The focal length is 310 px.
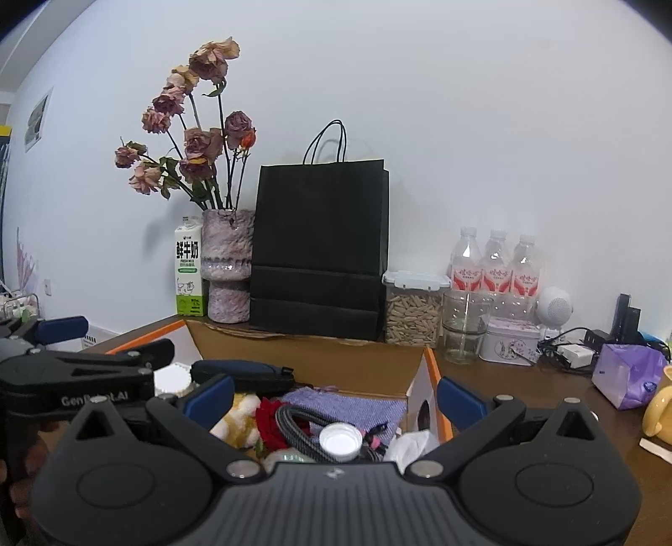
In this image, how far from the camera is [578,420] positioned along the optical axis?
2.67 inches

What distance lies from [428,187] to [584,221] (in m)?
0.369

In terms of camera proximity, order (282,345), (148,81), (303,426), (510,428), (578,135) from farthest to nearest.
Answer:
(148,81)
(578,135)
(282,345)
(303,426)
(510,428)

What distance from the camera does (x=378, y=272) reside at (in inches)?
21.14

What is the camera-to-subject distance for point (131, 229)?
2.751 feet

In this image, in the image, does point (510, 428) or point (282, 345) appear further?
point (282, 345)

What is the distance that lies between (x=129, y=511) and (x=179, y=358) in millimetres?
386

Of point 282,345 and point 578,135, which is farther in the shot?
point 578,135

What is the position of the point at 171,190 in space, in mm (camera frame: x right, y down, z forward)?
(-474, -326, 766)

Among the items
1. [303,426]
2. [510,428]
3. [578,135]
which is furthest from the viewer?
[578,135]

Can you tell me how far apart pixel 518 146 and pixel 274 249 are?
0.559 metres

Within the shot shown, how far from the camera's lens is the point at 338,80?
58.8 cm

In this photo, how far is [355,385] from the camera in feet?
1.245

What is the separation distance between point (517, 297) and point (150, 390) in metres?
0.606

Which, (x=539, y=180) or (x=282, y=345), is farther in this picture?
(x=539, y=180)

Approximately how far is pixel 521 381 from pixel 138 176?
79.6 cm

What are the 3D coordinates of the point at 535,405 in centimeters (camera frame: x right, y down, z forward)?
(26.7, 13.7, 34.2)

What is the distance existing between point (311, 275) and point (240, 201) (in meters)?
0.305

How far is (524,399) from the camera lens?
0.359 m

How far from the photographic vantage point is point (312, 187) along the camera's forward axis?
0.554m

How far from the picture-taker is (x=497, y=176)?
548 mm

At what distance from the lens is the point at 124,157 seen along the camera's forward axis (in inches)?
21.63

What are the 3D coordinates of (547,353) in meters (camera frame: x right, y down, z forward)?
(0.402, 0.096, 0.495)
